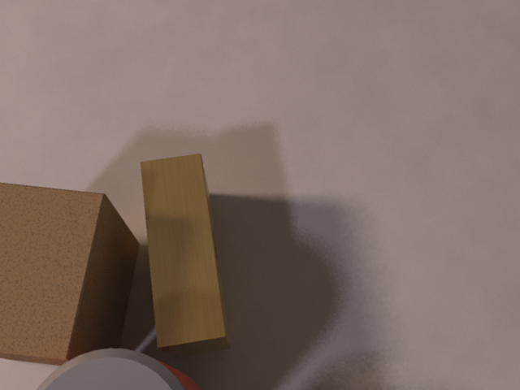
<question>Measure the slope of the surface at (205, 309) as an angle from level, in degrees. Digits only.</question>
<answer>0</answer>
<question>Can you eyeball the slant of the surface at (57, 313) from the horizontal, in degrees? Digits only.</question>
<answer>0</answer>
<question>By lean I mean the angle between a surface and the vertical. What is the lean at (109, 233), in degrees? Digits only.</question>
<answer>0</answer>
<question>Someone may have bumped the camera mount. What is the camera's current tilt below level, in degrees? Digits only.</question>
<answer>69</answer>
